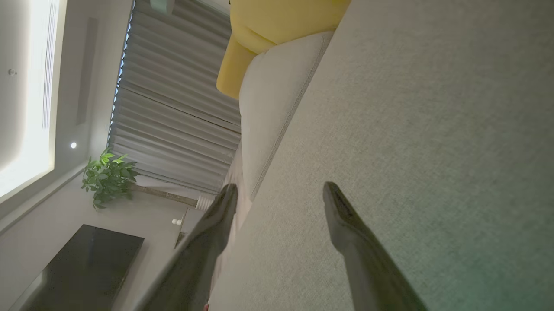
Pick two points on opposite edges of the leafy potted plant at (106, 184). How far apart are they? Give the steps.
Actual size: about 71.9 cm
Opposite edges: (100, 208), (114, 159)
Size in pixels = sqrt((114 - 100)^2 + (208 - 159)^2) = 51 px
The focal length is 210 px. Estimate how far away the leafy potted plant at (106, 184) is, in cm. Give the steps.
Depth = focal length * actual size / size in pixels = 210 * 71.9 / 51 = 296.1 cm
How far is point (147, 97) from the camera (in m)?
3.335
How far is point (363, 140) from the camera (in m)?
0.185
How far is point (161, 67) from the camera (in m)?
3.182
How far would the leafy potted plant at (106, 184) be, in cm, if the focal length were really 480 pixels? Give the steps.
Depth = focal length * actual size / size in pixels = 480 * 71.9 / 51 = 676.7 cm
